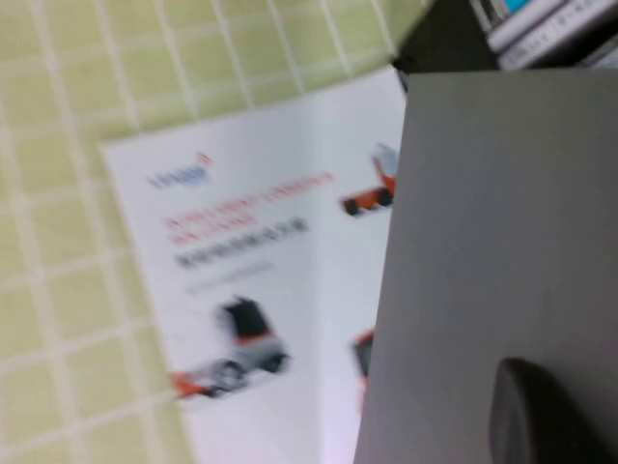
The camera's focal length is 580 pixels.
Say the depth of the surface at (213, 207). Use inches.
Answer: 15.9in.
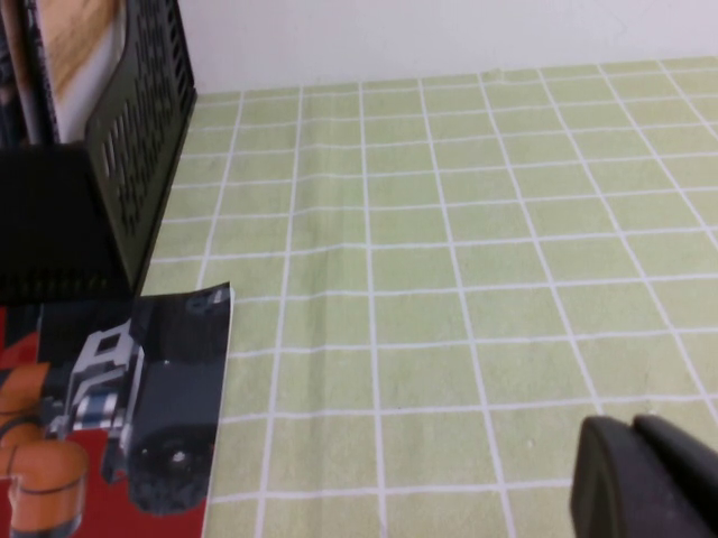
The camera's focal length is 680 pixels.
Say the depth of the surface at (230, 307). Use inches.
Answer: 13.8in.
